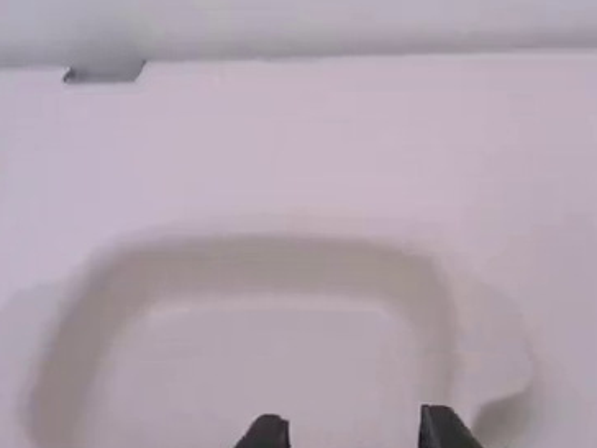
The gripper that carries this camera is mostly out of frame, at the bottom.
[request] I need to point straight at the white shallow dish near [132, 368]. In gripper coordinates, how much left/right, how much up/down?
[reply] Left 0.109m, then down 0.134m.
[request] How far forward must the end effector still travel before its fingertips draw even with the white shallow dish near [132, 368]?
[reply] 0.179m.
